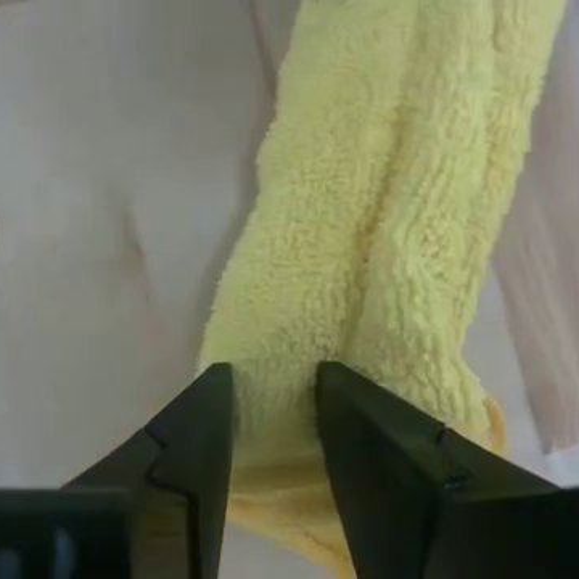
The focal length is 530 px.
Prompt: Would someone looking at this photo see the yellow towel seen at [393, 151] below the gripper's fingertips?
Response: no

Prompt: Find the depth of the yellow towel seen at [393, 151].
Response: 10.9 cm

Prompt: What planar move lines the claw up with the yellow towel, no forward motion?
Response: right 2.5 cm / up 4.5 cm

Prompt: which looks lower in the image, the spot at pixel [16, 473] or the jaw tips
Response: the spot at pixel [16, 473]

